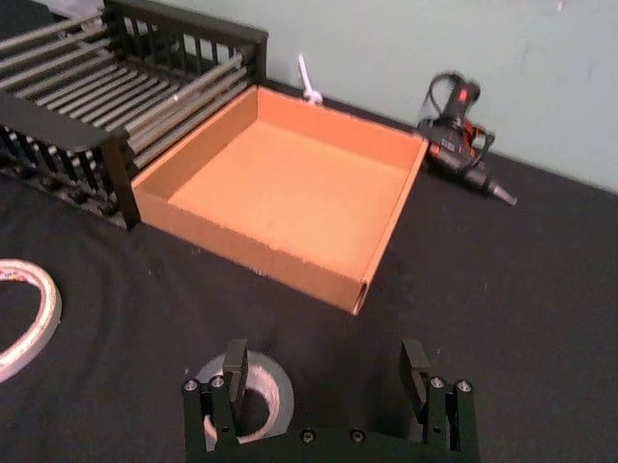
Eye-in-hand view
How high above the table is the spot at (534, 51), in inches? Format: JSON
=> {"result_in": 4}
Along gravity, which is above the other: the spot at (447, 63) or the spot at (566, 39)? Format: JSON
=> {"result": "spot at (566, 39)"}
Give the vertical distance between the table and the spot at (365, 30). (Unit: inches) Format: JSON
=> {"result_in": 3}
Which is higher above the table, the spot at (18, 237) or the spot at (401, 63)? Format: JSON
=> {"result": "spot at (401, 63)"}
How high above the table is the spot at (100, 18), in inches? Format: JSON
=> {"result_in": 3}
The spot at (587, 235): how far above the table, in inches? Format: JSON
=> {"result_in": 0}
